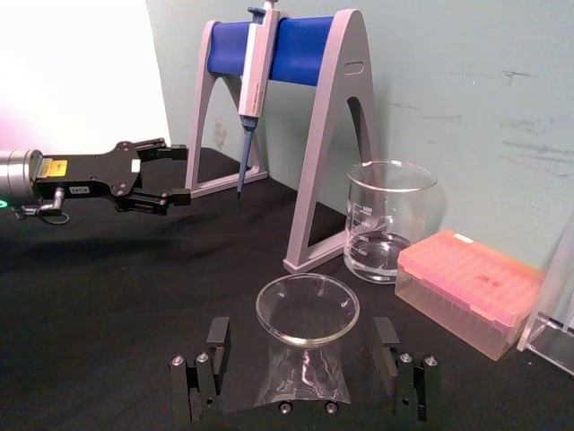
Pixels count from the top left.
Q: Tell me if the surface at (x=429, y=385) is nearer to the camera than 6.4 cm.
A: no
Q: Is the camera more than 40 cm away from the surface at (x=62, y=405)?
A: no
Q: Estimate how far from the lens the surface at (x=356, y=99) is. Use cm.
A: I'd estimate 37.1 cm.
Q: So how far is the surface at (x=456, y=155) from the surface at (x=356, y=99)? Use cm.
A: Roughly 12.4 cm.
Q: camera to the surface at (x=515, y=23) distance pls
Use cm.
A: Approximately 30.1 cm.
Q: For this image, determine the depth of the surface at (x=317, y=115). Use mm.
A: Approximately 359 mm.
